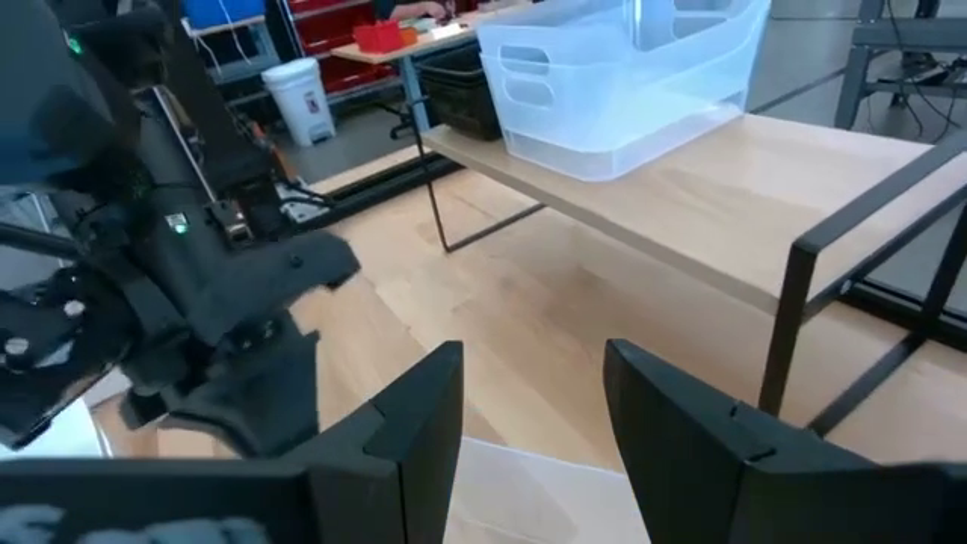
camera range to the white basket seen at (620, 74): 30 cm
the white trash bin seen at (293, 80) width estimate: 32 cm
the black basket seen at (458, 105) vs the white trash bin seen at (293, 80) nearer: the black basket
